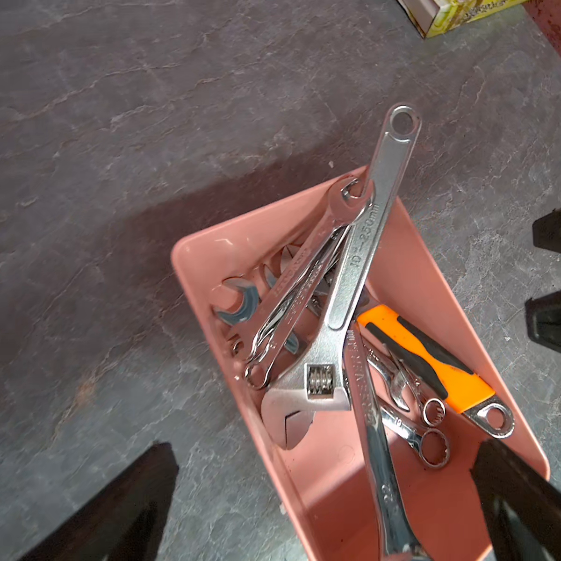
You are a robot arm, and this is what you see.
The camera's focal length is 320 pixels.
Operator: Question for the scene: gripper goes 50 mm ahead in its facing direction — is the orange wrench located at x=428, y=359 still beyond it?
Robot: yes
Operator: What distance lies between the big silver wrench located at x=347, y=300 and the tips of the gripper?
Robot: My estimate: 138 mm.
Operator: how far is the orange wrench located at x=428, y=359 off the gripper centerline, left or right?
Robot: It comes to 74 mm to the right.
